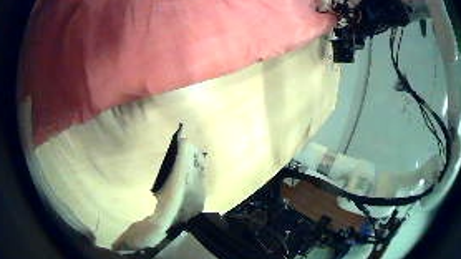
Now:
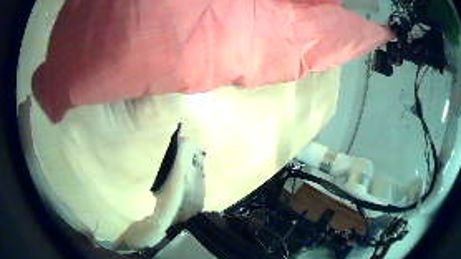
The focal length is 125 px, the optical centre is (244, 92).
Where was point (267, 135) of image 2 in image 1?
[255, 145]
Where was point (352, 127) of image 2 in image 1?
[352, 119]
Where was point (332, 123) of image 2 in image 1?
[332, 116]
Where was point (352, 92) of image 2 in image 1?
[352, 83]
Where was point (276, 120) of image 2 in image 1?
[265, 128]
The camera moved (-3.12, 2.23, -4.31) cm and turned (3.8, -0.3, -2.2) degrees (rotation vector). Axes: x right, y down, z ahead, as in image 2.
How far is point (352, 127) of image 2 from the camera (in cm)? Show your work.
Same point in image 1: (352, 119)
Lens distortion: too large to triangulate
Depth by eye ≈ 89.6 cm
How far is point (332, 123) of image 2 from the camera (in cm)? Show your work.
Same point in image 1: (332, 116)
Lens distortion: too large to triangulate
Depth by eye ≈ 104.8 cm
